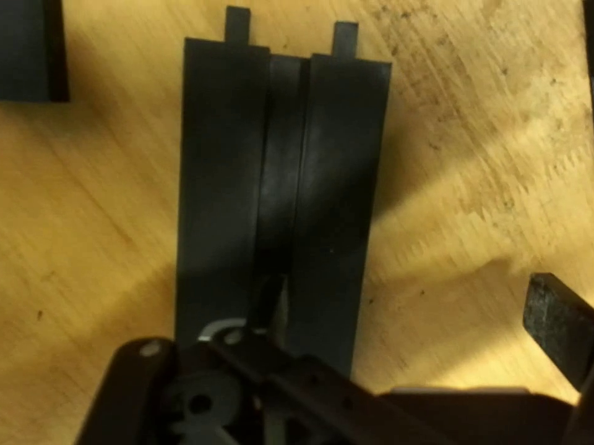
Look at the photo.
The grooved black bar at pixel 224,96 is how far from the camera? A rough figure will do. 15cm
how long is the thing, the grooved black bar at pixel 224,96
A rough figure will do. 9cm
